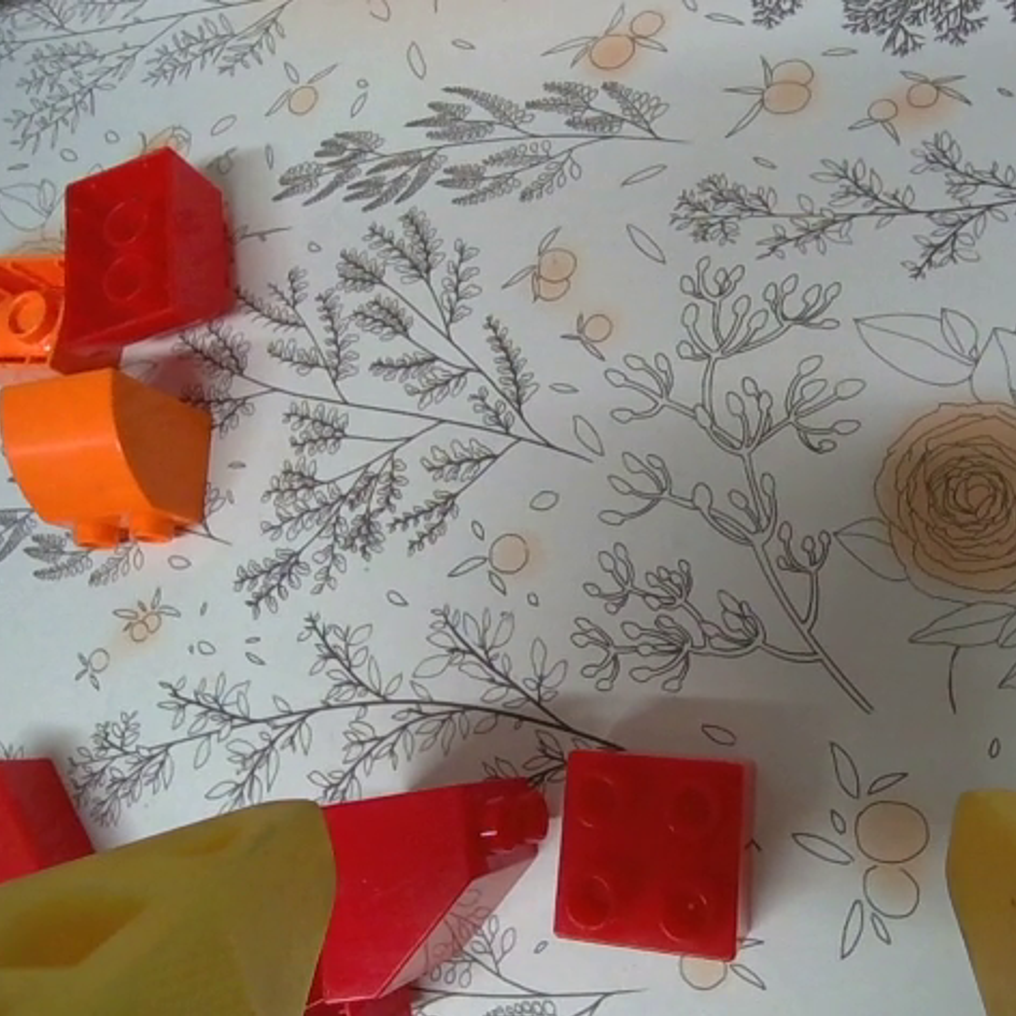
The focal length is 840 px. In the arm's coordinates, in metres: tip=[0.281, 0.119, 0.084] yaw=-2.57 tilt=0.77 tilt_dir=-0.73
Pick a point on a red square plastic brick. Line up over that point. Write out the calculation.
Red square plastic brick: at (655, 827)
Going straight down, the gripper lands at: (717, 813)
Offset right in the picture ≈ -0.010 m
Offset up in the picture ≈ -0.002 m
Picture right, in the arm's axes = (cos(yaw), sin(yaw)) = (cos(-2.57), sin(-2.57)) = (-0.841, -0.541)
Picture up, in the arm's axes = (-sin(yaw), cos(yaw)) = (0.541, -0.841)
Move = offset right × picture right + offset up × picture up = -0.010 × (-0.841, -0.541) + (-0.002) × (0.541, -0.841) = (0.007, 0.007) m
New position = tip + move = (0.281, 0.119) + (0.007, 0.007) = (0.288, 0.126) m
Length of the move = √(0.007² + 0.007²) = 0.010 m
Lined up already (within 0.02 m)? 0.010 < 0.02, so yes
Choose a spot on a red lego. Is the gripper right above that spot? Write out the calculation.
Red lego: at (147, 246)
Going straight down, the gripper lands at: (717, 813)
Offset right in the picture ≈ -0.132 m
Offset up in the picture ≈ 0.131 m
Picture right, in the arm's axes = (cos(yaw), sin(yaw)) = (cos(-2.57), sin(-2.57)) = (-0.841, -0.541)
Picture up, in the arm's axes = (-sin(yaw), cos(yaw)) = (0.541, -0.841)
Move = offset right × picture right + offset up × picture up = -0.132 × (-0.841, -0.541) + 0.131 × (0.541, -0.841) = (0.182, -0.039) m
New position = tip + move = (0.281, 0.119) + (0.182, -0.039) = (0.463, 0.080) m
Length of the move = √(0.182² + (-0.039)²) = 0.186 m
Lined up (within 0.02 m)? 0.186 ≥ 0.02, so no
